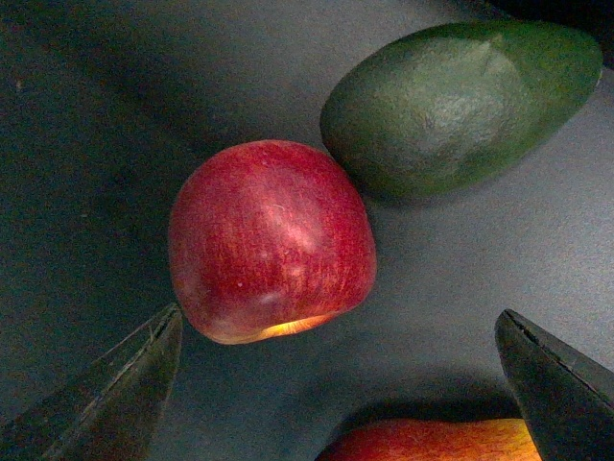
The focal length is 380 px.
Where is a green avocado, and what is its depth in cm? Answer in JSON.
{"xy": [460, 96], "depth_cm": 11.5}
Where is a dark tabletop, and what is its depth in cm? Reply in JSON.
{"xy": [116, 115], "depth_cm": 21.3}
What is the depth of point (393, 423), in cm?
18.1
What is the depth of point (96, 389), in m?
0.07
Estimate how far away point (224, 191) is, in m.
0.12
